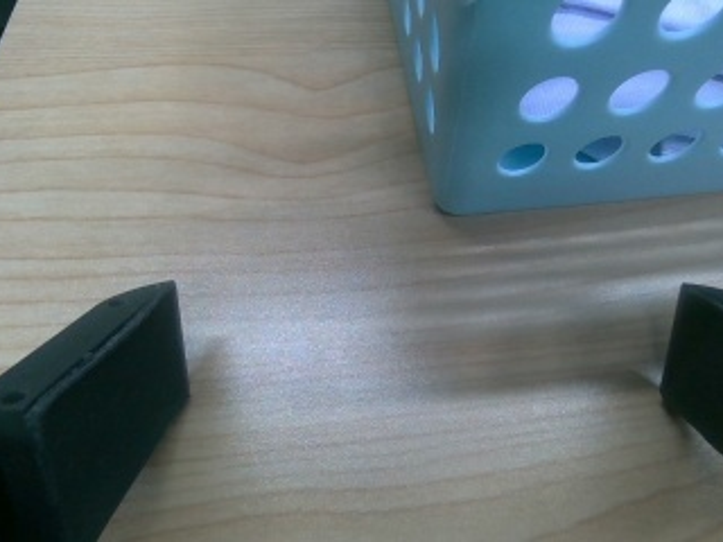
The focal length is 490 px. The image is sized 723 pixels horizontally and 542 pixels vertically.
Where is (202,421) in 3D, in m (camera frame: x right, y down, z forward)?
(-0.032, 0.030, 0.099)

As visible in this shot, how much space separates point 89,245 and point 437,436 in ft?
0.302

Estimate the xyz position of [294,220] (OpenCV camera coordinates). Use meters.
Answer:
(-0.016, -0.012, 0.121)

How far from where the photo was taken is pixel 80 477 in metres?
0.062

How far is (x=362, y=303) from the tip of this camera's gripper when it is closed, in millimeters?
14

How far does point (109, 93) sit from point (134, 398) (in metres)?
0.107

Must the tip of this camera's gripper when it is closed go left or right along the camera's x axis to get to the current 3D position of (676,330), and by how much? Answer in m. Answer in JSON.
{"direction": "right", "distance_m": 0.040}

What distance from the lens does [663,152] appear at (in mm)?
107

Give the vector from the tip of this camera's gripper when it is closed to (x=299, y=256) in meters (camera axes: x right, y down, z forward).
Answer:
(-0.028, -0.011, 0.003)

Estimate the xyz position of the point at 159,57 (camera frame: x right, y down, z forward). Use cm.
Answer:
(-6.1, -6.5, 15.1)

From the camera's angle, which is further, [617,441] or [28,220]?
[28,220]

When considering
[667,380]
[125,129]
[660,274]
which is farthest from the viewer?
[125,129]

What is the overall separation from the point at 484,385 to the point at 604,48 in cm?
6.6

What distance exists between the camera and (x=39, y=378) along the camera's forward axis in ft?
0.196

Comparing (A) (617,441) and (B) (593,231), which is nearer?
(A) (617,441)

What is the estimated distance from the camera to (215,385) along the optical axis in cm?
10.2

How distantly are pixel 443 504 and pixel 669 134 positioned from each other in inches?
3.47

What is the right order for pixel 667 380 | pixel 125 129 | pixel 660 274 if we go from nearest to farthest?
pixel 667 380
pixel 660 274
pixel 125 129

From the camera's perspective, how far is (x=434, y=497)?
0.091m

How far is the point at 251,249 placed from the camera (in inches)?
4.63

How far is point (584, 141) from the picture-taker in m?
0.099

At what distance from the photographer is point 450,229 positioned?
11.8 cm

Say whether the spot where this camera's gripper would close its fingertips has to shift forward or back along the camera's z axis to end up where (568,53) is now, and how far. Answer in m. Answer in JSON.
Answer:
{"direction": "back", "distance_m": 0.034}

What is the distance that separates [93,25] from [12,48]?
2.4cm

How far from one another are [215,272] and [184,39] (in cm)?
8.5

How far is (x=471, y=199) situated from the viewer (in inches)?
4.46
